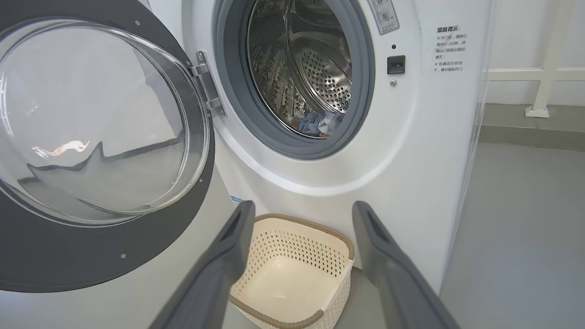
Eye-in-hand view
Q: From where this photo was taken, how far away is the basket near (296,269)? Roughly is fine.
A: 60 cm
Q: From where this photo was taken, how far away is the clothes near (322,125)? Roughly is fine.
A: 53 cm
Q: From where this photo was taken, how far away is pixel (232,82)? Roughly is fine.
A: 52 cm
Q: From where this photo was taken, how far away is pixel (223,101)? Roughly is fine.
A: 55 cm
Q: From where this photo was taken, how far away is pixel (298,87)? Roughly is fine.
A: 71 cm
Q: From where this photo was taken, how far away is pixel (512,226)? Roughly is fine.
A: 56 cm
